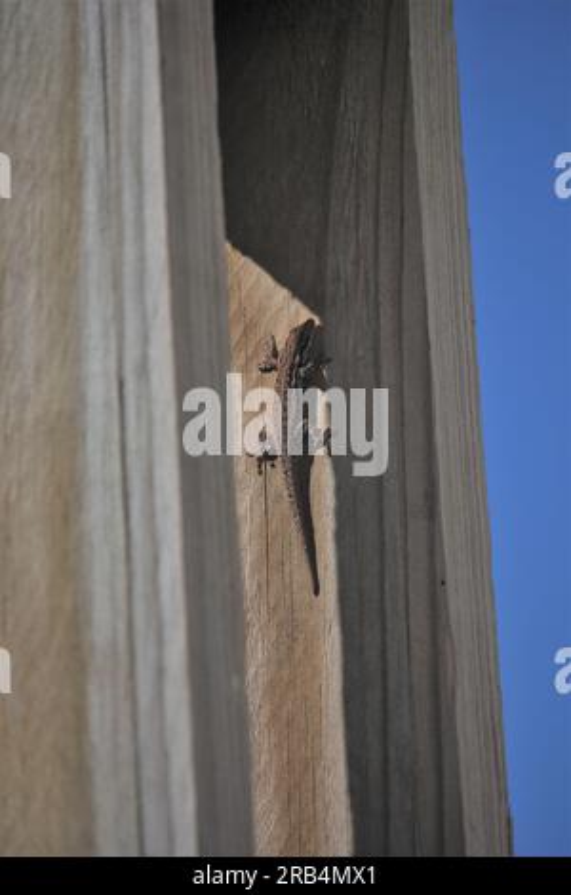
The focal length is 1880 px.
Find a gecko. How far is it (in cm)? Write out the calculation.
Pixel: (297, 467)
Opposite edges: (294, 328), (315, 595)
Size in the image = √((315 − 294)² + (595 − 328)²) = 268 px
Actual size ≈ 12.0 cm
Depth = focal length × actual size / size in the image = 1880 × 12.0 / 268 = 84.2 cm
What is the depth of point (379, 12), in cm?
82.8
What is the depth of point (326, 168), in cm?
85.1
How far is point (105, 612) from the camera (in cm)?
64.0
